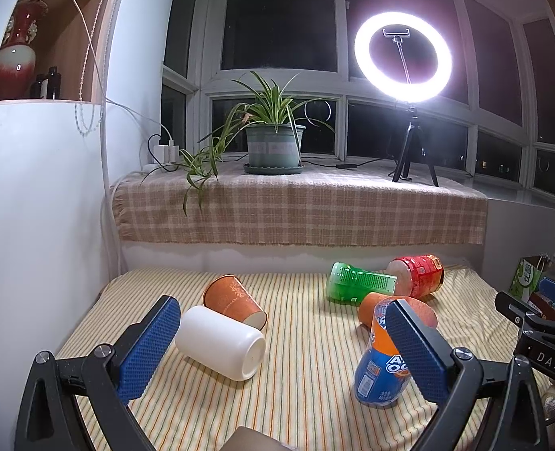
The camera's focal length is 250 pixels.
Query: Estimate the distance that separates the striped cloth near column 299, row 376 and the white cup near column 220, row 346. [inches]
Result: around 4.3in
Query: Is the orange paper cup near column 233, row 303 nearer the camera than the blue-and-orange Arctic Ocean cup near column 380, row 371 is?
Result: nope
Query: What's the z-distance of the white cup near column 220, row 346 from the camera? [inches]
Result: around 9.5in
